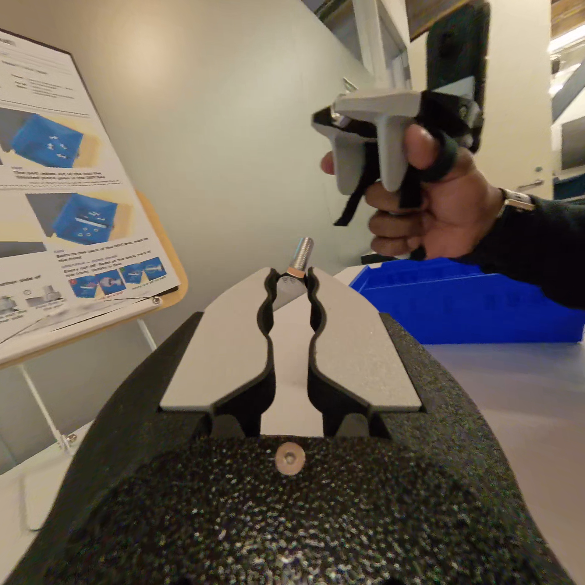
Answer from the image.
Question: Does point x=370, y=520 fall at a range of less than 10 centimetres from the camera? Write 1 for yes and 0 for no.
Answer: 1

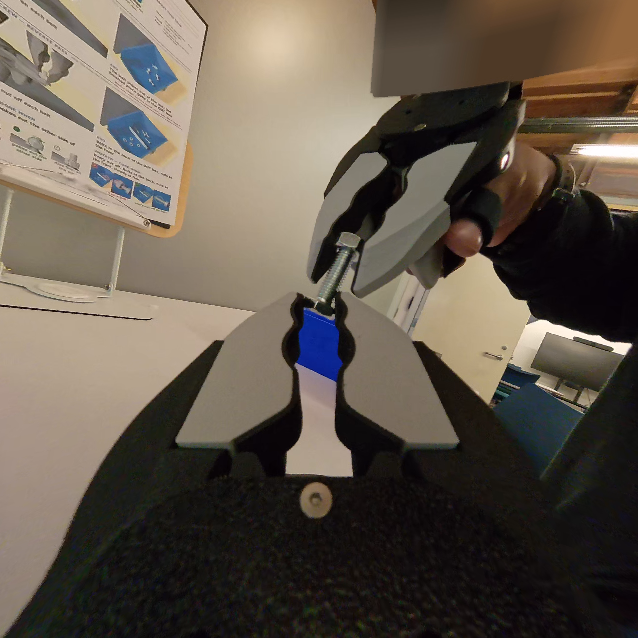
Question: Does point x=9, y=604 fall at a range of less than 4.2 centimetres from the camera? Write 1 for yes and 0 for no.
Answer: 0

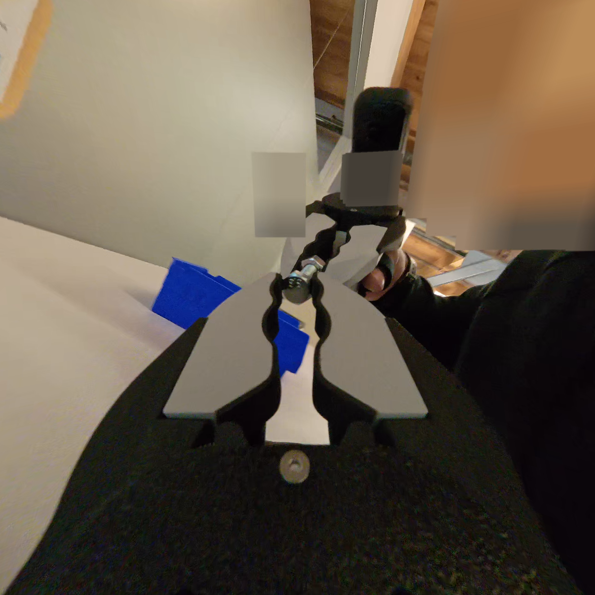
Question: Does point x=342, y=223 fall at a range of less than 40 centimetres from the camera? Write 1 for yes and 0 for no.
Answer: 1

